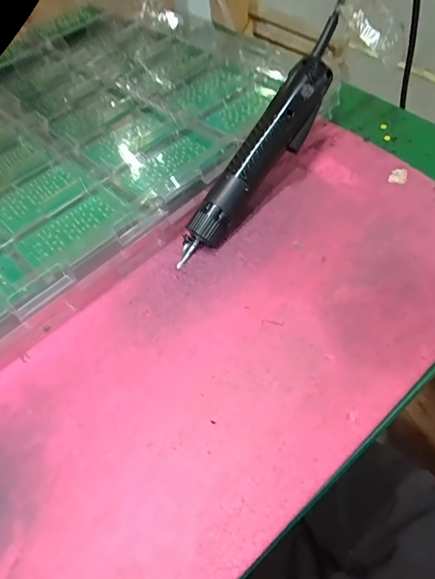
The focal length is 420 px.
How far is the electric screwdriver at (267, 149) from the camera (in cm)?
39.2
